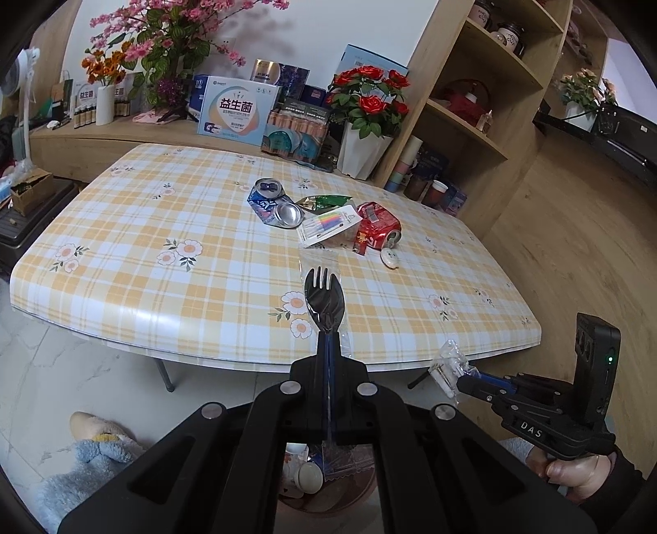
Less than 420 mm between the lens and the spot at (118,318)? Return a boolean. True
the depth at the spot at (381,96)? The camera is 725 mm from the spot at (381,96).
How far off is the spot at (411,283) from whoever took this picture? About 452 mm from the camera.
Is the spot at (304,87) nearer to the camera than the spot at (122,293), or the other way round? Going with the spot at (122,293).
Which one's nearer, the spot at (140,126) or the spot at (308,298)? Should be the spot at (308,298).
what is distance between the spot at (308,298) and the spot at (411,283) I'd say 352 mm.
